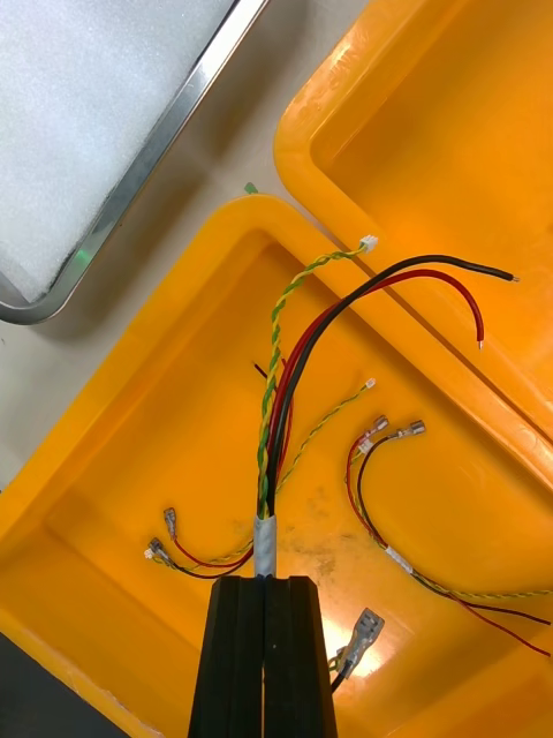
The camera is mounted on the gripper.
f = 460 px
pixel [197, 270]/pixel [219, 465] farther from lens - pixel [219, 465]
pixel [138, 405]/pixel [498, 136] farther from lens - pixel [138, 405]
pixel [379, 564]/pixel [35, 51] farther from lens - pixel [379, 564]
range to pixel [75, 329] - 29 cm
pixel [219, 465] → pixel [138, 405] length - 7 cm
